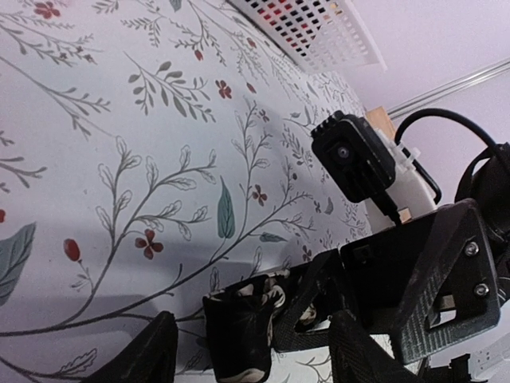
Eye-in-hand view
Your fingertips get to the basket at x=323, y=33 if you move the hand 7.9 centimetres to the right, 12.9 centimetres up and 25.4 centimetres forward.
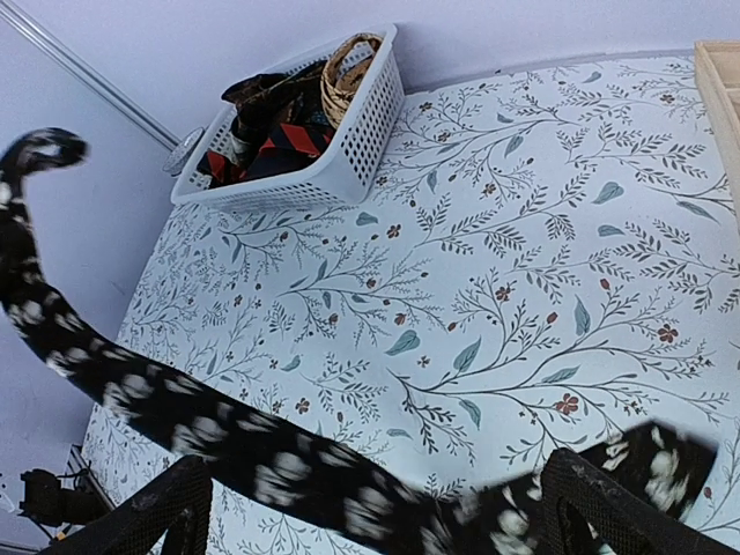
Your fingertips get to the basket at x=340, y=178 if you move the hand 3.2 centimetres to the left, 0.7 centimetres up and 34.3 centimetres forward.
